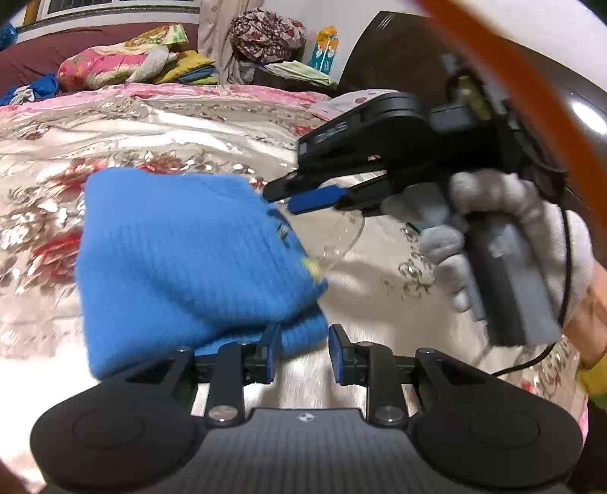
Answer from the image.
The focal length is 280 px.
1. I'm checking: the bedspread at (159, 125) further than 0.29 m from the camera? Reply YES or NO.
YES
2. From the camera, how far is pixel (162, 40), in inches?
about 43.0 in
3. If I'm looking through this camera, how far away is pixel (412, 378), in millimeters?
about 92 mm
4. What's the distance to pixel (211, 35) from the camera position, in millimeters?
about 1360 mm
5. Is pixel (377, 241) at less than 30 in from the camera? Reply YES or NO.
YES
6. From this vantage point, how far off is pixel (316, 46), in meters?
about 1.442 m
